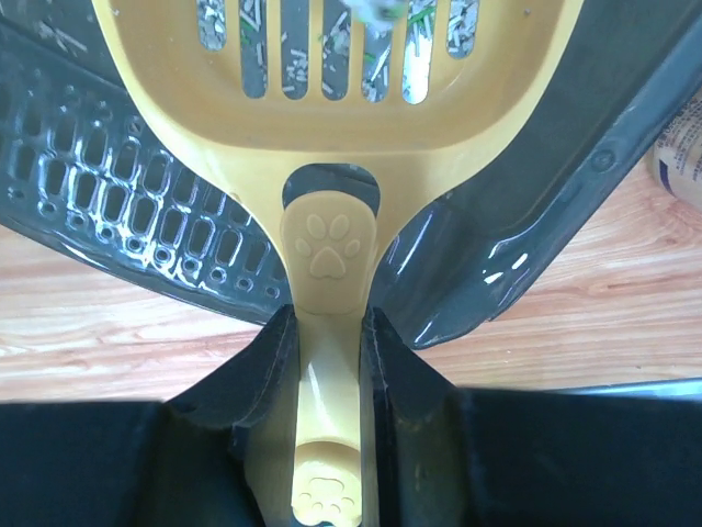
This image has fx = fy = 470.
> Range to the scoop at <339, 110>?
115 millimeters.
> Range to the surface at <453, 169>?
108 millimeters.
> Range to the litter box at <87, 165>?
149 millimeters.
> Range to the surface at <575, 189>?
141 millimeters.
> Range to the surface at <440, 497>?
44 millimeters.
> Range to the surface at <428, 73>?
114 millimeters.
